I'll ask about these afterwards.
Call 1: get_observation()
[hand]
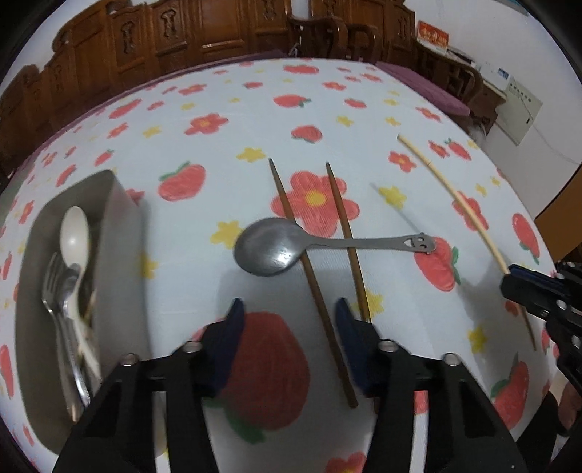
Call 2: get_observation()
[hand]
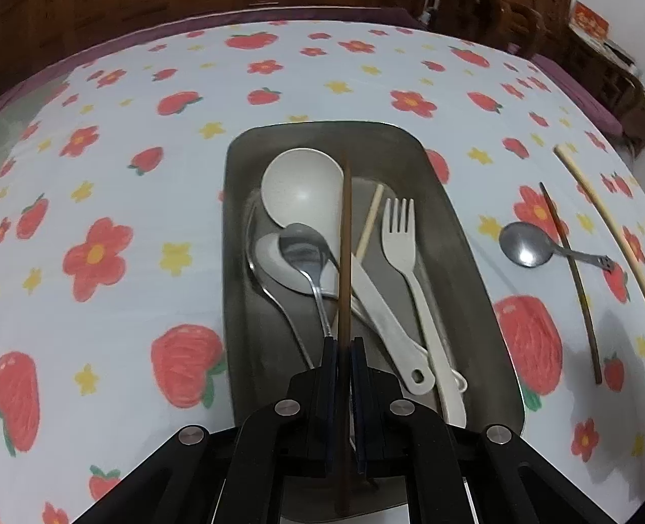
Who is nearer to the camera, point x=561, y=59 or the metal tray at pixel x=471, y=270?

metal tray at pixel x=471, y=270

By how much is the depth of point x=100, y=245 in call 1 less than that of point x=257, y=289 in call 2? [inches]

3.6

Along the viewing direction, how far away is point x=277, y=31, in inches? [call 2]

16.0

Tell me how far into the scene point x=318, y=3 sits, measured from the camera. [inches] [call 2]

32.8

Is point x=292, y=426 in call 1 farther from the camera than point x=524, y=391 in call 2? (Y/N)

N

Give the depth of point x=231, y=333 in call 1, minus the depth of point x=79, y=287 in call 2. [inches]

-3.3

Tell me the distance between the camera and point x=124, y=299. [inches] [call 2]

6.9

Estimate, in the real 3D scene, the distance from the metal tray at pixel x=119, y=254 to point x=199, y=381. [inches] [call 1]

4.0

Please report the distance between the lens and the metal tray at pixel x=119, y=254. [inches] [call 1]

4.4

